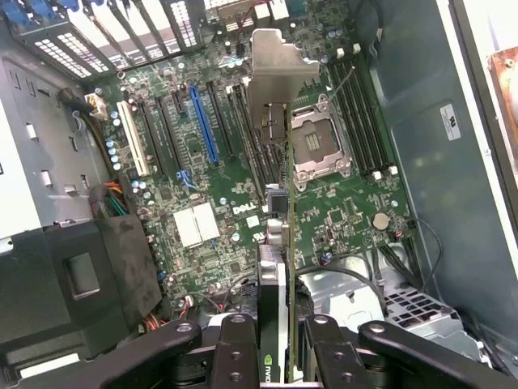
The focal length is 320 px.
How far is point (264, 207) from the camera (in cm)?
36.7
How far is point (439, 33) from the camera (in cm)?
25.1
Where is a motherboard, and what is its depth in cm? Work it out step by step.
Location: (195, 168)
Edge pixels: (124, 189), (379, 111)
Span in pixels = sqrt((379 - 124)^2 + (189 - 111)^2) = 267 px
Actual span: about 31.0 cm
Distance from the camera = focal length * actual span / span in pixels = 320 * 31.0 / 267 = 37.2 cm
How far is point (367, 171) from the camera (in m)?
0.37
